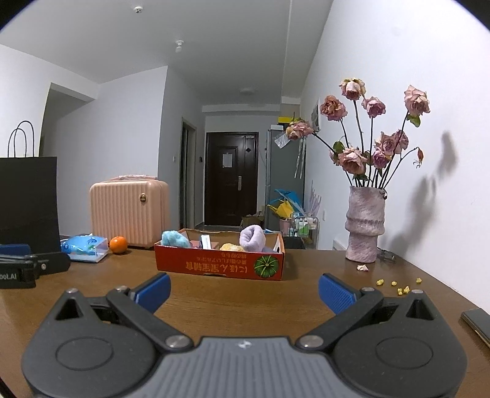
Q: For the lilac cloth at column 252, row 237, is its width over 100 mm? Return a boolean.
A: False
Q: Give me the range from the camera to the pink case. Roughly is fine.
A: 707 mm.
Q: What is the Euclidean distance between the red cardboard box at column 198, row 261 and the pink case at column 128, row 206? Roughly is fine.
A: 361 mm.
